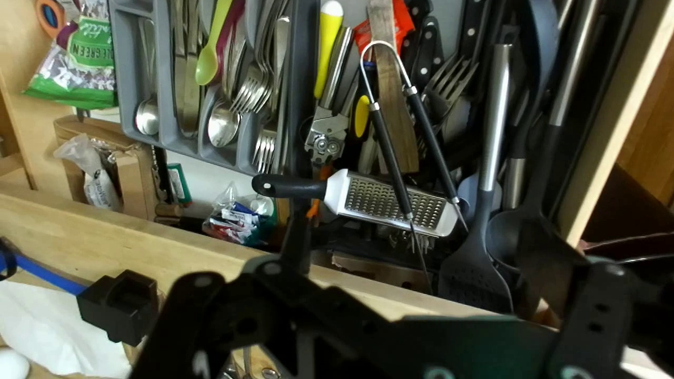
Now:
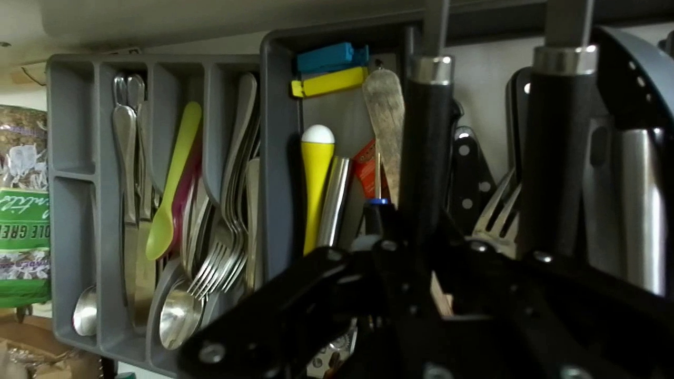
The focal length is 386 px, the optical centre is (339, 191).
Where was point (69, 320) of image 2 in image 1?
[132, 122]
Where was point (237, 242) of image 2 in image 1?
[265, 78]
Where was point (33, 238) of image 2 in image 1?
[104, 58]
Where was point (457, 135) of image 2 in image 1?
[426, 22]
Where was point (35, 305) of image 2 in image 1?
[93, 110]
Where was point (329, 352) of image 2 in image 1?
[326, 154]
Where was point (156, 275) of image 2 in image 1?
[200, 96]
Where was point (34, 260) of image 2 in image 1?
[104, 76]
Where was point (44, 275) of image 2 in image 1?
[111, 87]
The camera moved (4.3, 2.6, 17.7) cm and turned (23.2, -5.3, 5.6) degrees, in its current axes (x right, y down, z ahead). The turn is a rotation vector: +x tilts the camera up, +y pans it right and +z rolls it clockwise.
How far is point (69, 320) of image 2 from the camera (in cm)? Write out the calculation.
Match in image 1: (132, 122)
Lens distortion: small
With the camera's turn undone = (132, 122) rotated by (-23.2, 5.3, -5.6) degrees = (175, 299)
Parallax in x = 175 - 69 = 106 px
Pixels from centre = 175 - 339 = -164 px
Depth = (focal length * move right - pixels from centre * move ahead) / parallax = (386 * 4.3 - (-164) * 17.7) / 106 = (1659.8 - (-2902.8)) / 106 = 4562.6 / 106 = 43.0 cm
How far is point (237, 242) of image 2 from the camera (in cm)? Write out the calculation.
Match in image 1: (265, 78)
Lens distortion: small
With the camera's turn undone = (265, 78) rotated by (-23.2, 5.3, -5.6) degrees = (301, 244)
Parallax in x = 301 - 237 = 64 px
Pixels from centre = 301 - 339 = -38 px
Depth = (focal length * move right - pixels from centre * move ahead) / parallax = (386 * 4.3 - (-38) * 17.7) / 64 = (1659.8 - (-672.6)) / 64 = 2332.4 / 64 = 36.4 cm
